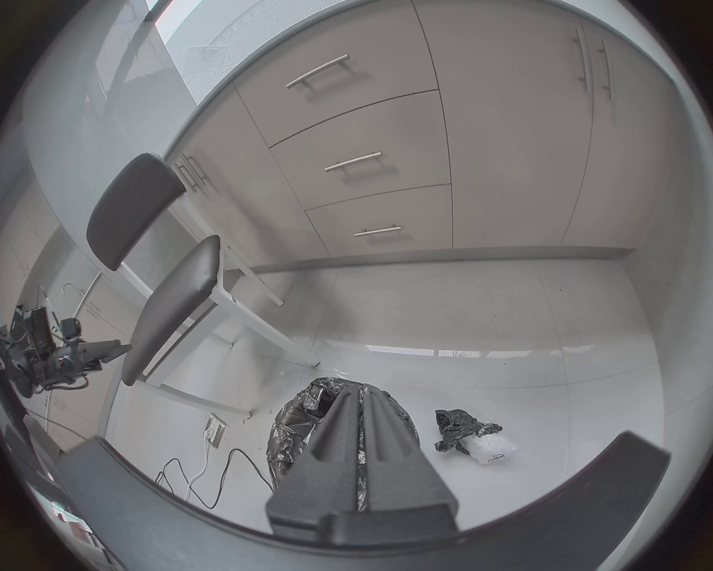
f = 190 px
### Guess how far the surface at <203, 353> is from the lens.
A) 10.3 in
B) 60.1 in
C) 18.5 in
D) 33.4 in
D

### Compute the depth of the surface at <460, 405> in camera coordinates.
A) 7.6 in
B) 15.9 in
B

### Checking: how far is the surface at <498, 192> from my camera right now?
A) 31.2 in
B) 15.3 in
B

